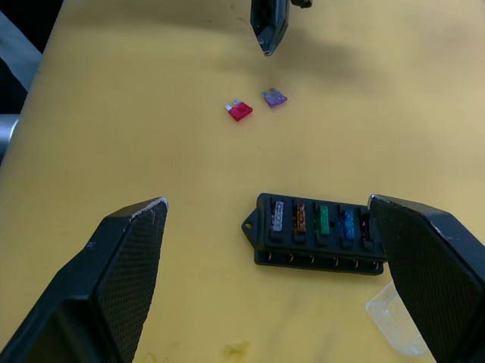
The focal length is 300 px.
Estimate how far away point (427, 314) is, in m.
0.073
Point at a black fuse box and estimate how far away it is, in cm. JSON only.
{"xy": [293, 232], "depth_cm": 19.4}
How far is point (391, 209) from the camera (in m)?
0.091
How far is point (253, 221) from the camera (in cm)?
20.9
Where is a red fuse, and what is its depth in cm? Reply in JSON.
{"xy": [239, 110], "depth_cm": 26.2}
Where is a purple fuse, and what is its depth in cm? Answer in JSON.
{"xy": [273, 98], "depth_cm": 27.7}
